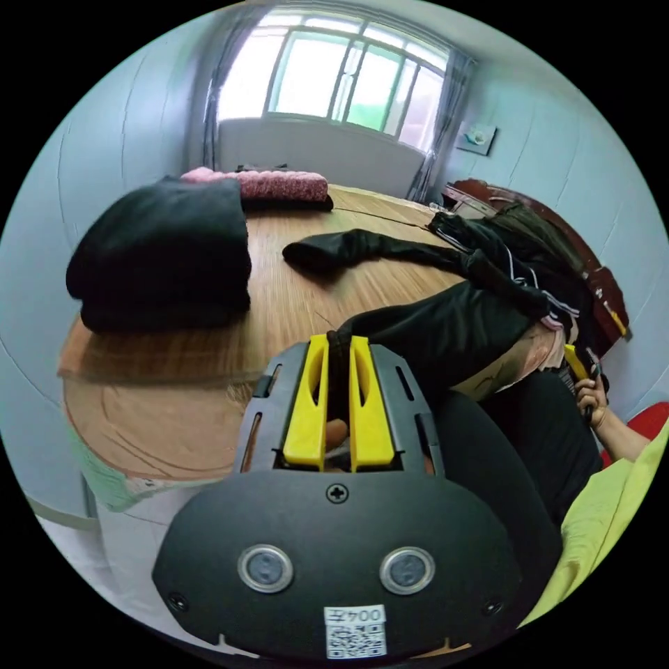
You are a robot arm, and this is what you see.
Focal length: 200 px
### Which is at a greater distance from the camera, pixel (194, 375) or pixel (488, 375)?
Pixel (488, 375)

### what is distance of pixel (329, 168) to the camera
Round it.
Roughly 1.82 meters

### Which lies at a shorter distance from the camera: pixel (186, 401) or pixel (268, 288)?
Pixel (186, 401)

